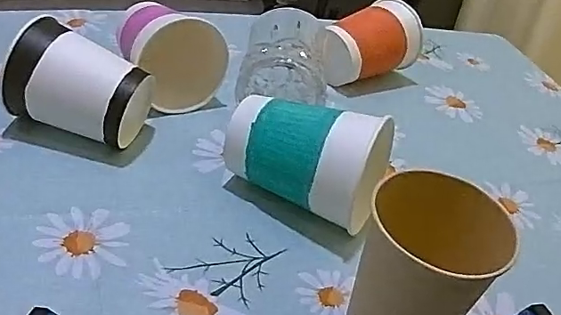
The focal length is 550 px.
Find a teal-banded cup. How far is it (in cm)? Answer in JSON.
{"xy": [321, 157], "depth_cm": 31.2}
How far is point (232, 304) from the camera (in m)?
0.282
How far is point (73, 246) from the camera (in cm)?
28.8
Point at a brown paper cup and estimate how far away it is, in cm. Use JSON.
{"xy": [440, 241], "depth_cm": 27.0}
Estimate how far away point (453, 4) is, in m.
1.393
